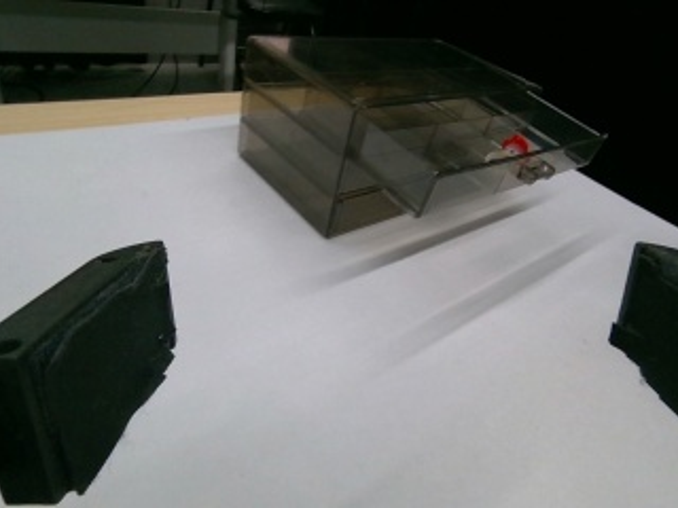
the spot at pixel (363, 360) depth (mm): 263
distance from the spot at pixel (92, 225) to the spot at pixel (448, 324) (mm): 241
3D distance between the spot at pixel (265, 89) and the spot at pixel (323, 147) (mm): 77
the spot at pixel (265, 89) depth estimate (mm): 354
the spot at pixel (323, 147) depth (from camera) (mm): 319
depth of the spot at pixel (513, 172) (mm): 306
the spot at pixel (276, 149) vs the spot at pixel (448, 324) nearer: spot at pixel (448, 324)
